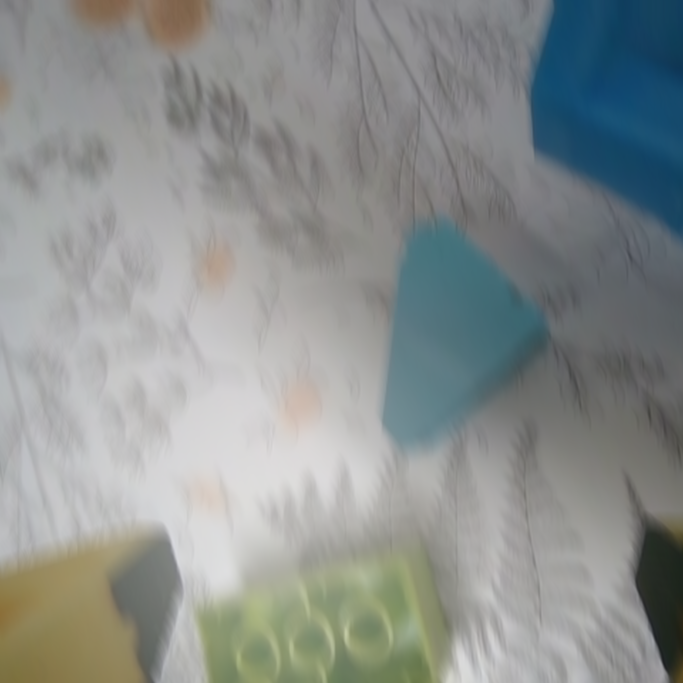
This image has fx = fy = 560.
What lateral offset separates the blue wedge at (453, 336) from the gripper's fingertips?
Right 1.2 cm
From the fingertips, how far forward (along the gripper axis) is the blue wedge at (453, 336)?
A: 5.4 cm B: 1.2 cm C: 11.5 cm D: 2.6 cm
A
